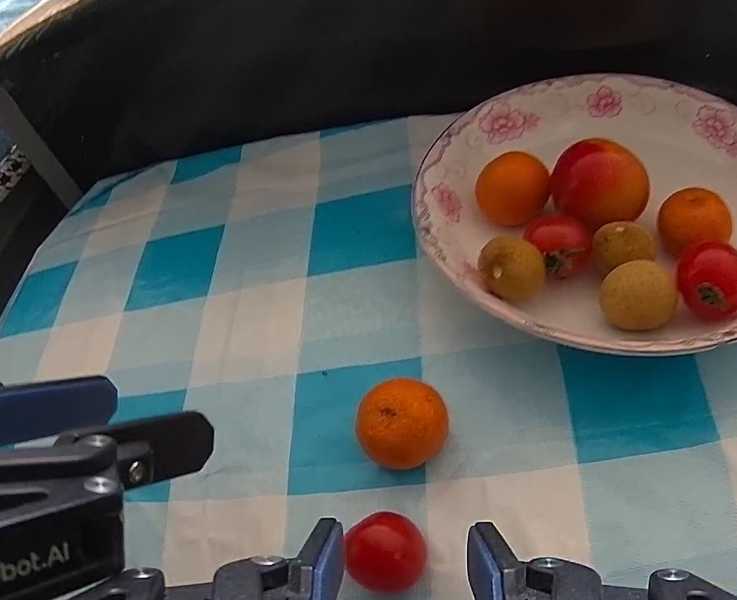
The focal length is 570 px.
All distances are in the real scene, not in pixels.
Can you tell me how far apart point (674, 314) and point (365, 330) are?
5.17 inches

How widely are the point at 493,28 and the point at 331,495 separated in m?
0.251

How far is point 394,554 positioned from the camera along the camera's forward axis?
167mm

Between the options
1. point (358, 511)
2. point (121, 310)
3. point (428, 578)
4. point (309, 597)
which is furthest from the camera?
point (121, 310)

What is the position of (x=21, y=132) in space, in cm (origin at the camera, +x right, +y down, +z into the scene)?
(-27.1, -14.3, 38.0)

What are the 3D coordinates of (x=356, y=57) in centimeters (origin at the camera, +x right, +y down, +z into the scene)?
(-0.8, -14.3, 31.5)

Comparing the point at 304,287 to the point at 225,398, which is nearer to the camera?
the point at 225,398

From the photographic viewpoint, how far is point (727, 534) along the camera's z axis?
0.508 ft

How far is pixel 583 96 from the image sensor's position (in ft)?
0.931

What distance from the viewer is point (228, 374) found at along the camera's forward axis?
260 mm

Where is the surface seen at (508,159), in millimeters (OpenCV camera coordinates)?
(61, -65, 247)

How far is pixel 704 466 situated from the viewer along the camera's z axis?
0.173 metres

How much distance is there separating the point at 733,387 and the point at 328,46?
0.273 metres

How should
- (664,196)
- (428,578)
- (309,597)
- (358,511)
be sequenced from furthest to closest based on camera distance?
(664,196)
(358,511)
(428,578)
(309,597)

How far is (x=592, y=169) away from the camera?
222 mm

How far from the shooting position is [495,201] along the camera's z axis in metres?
0.249

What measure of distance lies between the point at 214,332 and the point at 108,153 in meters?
0.218

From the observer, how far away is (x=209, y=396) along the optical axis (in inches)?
10.03

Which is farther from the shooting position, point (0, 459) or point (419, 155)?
point (419, 155)

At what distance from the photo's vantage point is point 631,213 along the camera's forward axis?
22.1 centimetres

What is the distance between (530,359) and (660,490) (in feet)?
0.243

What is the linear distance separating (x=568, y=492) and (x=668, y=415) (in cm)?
5.0

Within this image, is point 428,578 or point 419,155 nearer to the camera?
point 428,578
